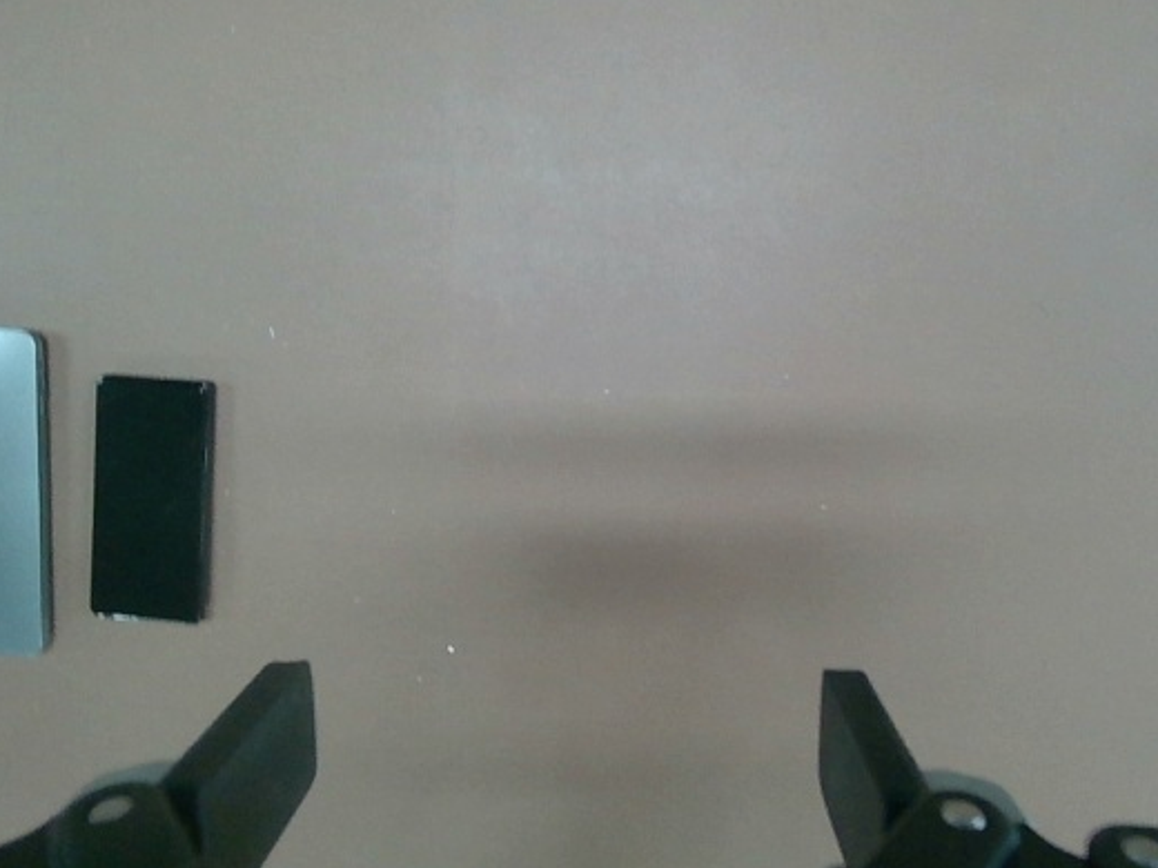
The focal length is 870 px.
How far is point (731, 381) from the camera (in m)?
0.543
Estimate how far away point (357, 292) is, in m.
0.539
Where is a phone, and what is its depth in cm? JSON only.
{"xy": [152, 499], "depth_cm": 54.3}
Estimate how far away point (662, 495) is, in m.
0.550
